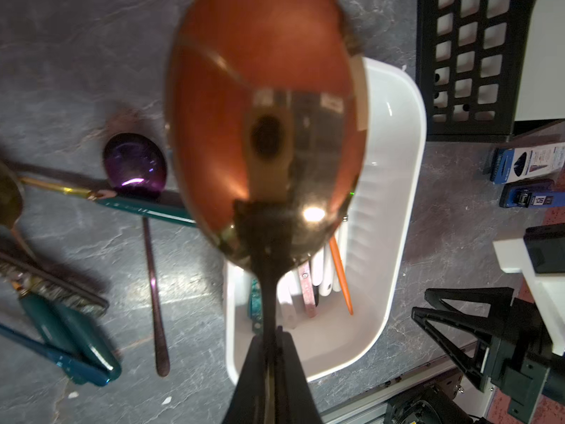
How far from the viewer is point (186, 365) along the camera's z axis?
233mm

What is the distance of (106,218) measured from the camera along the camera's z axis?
17.2 centimetres

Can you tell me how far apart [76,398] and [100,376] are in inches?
1.49

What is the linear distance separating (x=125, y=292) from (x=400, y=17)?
347 mm

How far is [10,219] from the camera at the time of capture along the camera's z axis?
142 millimetres

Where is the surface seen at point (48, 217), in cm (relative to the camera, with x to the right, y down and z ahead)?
(-16.2, 0.4, 15.7)

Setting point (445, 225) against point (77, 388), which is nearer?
point (77, 388)

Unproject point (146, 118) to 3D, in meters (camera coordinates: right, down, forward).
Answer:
(-0.099, -0.064, 0.168)

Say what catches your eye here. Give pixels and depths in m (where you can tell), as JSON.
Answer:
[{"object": "storage box", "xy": [394, 153], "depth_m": 0.220}, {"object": "spoon", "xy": [265, 110]}]

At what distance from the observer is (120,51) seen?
0.15m

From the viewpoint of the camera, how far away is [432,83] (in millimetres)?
252

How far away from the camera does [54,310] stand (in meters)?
0.17

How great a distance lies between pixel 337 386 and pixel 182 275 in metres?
0.29

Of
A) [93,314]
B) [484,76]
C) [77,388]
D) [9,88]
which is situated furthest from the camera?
[484,76]

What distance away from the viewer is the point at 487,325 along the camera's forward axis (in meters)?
0.23

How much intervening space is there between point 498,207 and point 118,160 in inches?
21.26

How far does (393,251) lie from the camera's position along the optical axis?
0.751 feet

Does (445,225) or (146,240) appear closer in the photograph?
(146,240)
